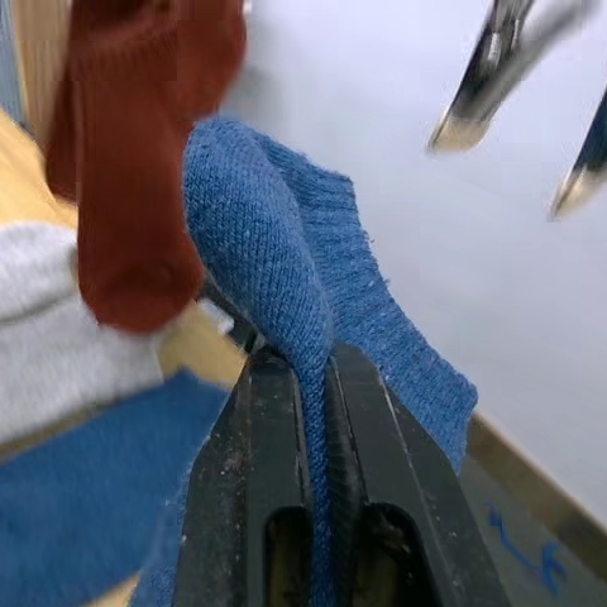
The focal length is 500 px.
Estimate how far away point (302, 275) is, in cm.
9.2
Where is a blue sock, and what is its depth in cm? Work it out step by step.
Pixel: (57, 524)
Edge pixels: (55, 438), (127, 577)
Size in the image = √((127 − 55)² + (577 − 438)²) = 157 px
Real size ≈ 8.2 cm
Depth = focal length × real size / size in the image = 500 × 8.2 / 157 = 26.1 cm
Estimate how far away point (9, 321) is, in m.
0.31
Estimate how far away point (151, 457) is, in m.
0.27
